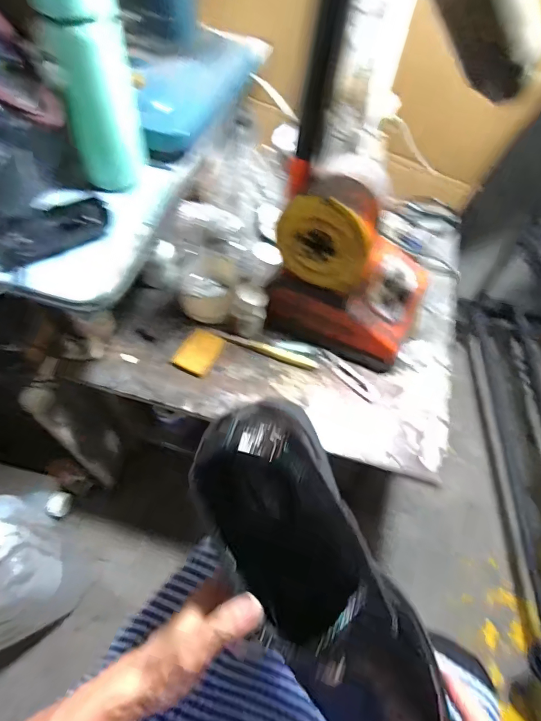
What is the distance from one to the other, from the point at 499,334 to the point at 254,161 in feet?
2.47

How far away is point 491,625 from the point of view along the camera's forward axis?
0.81m

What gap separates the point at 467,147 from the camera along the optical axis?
2.637ft

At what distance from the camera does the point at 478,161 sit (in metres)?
0.81

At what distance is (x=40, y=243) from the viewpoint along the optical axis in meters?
0.43

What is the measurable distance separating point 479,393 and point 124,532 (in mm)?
888

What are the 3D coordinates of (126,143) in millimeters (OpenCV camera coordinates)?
(-166, -250, 477)

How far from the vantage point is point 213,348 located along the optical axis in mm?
618

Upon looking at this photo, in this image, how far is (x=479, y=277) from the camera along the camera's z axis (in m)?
1.01

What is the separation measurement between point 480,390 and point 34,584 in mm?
1003

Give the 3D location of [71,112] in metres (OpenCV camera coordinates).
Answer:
(-0.207, -0.257, 0.431)

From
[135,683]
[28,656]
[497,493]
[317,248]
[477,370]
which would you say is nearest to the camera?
[135,683]

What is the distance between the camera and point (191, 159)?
21.99 inches

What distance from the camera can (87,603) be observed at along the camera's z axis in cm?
79.6

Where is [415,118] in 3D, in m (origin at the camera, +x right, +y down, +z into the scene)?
(0.286, -0.479, 0.821)

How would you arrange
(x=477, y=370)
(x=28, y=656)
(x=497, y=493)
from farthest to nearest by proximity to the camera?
(x=477, y=370) > (x=497, y=493) > (x=28, y=656)

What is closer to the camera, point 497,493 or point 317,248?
point 317,248

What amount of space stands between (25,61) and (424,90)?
69.1 centimetres

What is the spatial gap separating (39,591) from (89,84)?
0.63 m

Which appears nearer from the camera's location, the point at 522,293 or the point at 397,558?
the point at 397,558

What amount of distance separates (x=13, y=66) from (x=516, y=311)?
43.42 inches

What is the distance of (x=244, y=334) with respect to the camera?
620 millimetres
